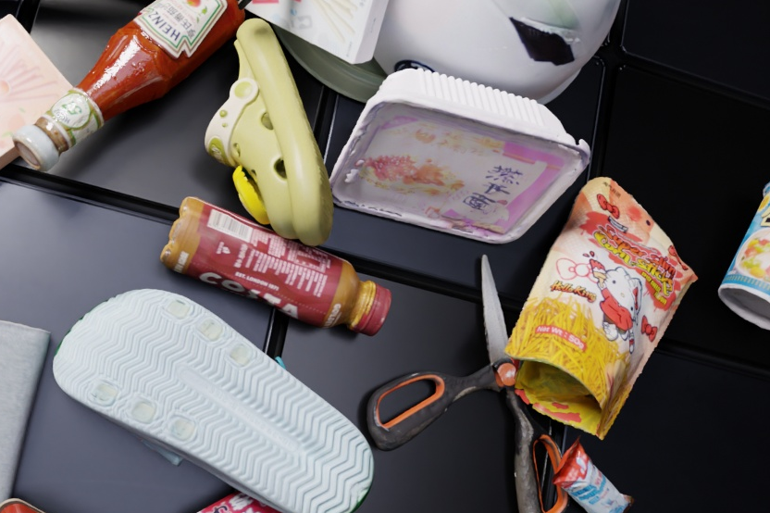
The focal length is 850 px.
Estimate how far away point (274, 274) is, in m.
0.62
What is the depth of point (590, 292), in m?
0.66
